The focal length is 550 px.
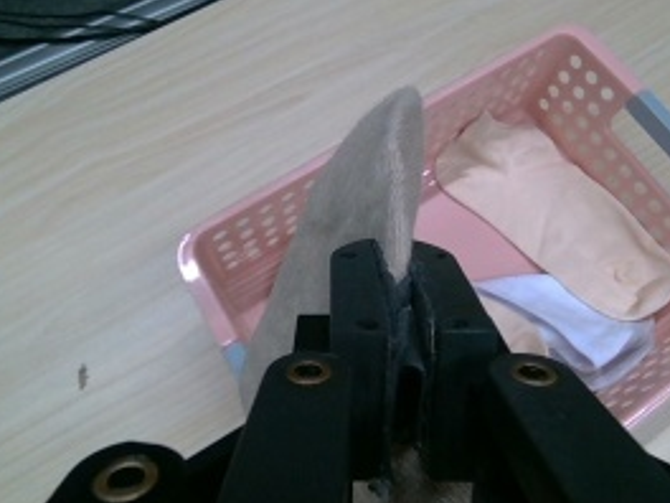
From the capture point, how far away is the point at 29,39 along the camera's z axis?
46.47 inches

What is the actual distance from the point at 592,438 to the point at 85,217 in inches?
15.27

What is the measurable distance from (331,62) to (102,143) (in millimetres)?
185

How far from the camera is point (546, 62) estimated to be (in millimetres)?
374

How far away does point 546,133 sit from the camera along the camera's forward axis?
415mm

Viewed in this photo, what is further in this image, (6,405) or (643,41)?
(643,41)

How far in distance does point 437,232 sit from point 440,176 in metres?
0.04

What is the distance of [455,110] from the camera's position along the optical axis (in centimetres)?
35.9

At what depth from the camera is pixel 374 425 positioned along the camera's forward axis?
3.17 inches

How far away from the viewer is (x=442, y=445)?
8.2 cm

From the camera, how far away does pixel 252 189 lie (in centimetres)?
40.0

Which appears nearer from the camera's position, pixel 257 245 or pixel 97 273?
pixel 257 245

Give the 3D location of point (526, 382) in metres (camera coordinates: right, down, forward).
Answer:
(0.025, 0.017, 0.072)

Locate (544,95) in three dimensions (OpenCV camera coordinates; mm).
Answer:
(152, -113, 398)

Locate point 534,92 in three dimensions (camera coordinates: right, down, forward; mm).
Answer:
(146, -116, 404)

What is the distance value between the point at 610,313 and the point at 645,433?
0.08m

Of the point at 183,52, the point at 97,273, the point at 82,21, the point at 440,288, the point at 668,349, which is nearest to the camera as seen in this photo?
the point at 440,288

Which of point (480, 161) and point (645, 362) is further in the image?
point (480, 161)

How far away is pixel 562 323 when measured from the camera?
339 mm

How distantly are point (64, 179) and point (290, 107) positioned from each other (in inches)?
6.78

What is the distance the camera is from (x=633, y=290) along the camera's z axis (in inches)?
14.68

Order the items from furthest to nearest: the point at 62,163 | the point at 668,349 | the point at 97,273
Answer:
the point at 62,163 > the point at 97,273 > the point at 668,349

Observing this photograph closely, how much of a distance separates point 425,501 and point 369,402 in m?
0.02
